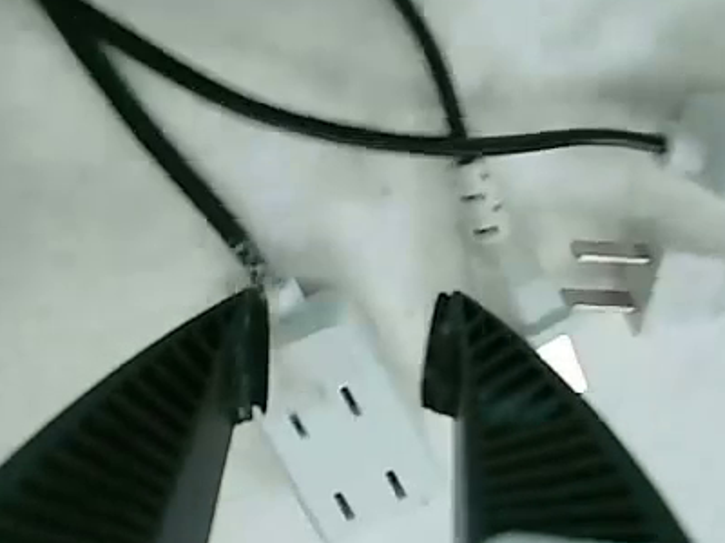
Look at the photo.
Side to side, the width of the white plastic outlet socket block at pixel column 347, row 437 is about 2.7 centimetres.
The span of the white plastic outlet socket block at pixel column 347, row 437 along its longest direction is 4.7 centimetres.
